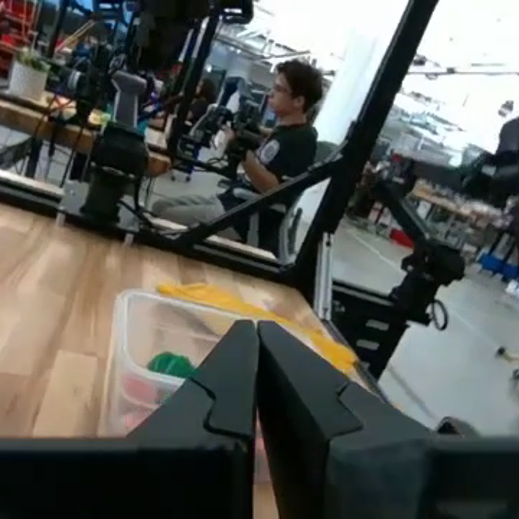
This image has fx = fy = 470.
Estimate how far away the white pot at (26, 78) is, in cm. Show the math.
True size ≈ 13.8 cm
Opposite edges: (10, 76), (45, 85)
Size in pixels = √((45 − 10)² + (85 − 76)²) = 36 px
Depth = focal length × true size ÷ size in pixels = 470 × 13.8 ÷ 36 = 180.2 cm
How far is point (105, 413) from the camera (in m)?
0.363
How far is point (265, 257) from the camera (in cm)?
87.4
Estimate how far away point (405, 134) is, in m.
4.773
